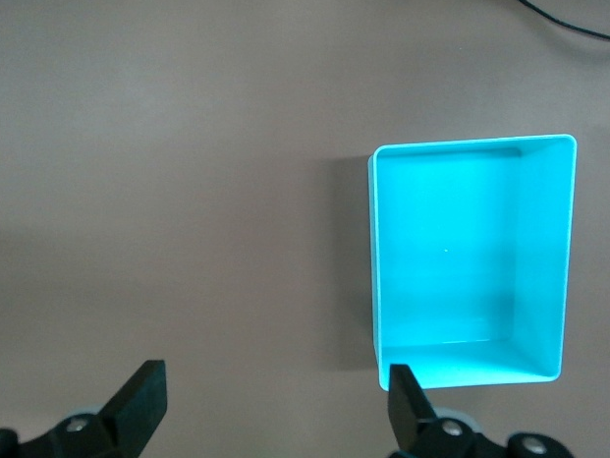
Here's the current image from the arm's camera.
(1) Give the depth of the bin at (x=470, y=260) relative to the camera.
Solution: About 22.6 inches
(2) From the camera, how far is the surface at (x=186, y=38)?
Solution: About 20.5 inches
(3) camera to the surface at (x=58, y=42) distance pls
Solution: About 20.5 inches
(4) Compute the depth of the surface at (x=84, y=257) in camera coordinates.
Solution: About 22.6 inches
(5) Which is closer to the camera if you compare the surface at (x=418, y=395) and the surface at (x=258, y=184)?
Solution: The surface at (x=418, y=395)
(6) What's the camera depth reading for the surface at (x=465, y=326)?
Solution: About 23.4 inches
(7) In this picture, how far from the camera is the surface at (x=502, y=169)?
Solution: About 21.7 inches
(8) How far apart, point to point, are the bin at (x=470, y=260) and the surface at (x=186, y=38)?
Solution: About 20.4 inches
